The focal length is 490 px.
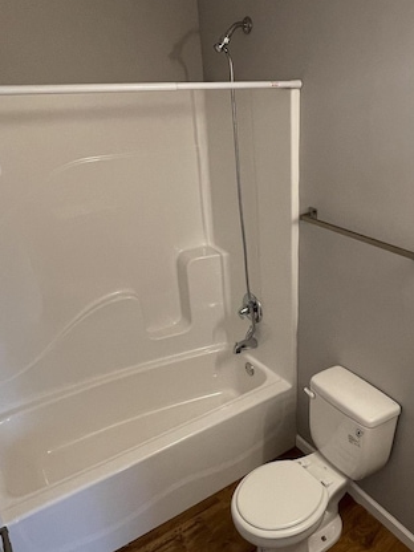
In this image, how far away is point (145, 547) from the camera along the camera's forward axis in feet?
6.59

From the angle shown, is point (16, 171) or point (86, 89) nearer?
point (86, 89)

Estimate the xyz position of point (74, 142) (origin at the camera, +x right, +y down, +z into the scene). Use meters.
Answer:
(-0.56, -0.58, 2.32)

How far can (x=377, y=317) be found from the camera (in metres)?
1.74

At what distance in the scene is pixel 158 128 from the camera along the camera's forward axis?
2.45m

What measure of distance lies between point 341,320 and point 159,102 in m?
1.33

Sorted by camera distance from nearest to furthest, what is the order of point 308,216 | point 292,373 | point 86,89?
1. point 86,89
2. point 308,216
3. point 292,373

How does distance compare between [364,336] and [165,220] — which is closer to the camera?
[364,336]

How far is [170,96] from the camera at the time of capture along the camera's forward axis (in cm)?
242

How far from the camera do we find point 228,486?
2263 millimetres

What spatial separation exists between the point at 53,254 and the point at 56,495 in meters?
1.08

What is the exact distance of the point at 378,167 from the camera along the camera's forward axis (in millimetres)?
1594

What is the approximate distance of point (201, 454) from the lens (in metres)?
2.09

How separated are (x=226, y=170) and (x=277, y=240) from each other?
50cm

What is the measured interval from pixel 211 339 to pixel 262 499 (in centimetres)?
112

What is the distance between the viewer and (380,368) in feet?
5.88

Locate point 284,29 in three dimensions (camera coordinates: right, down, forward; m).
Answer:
(0.30, -0.89, 1.84)

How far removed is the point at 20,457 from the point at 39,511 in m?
0.59

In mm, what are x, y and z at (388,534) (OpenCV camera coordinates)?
(778, 1111, 1928)

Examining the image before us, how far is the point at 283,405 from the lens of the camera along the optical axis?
2.30 meters

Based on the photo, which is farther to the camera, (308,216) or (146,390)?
(146,390)

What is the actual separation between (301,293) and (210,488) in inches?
39.2

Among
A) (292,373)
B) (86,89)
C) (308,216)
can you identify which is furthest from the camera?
(292,373)
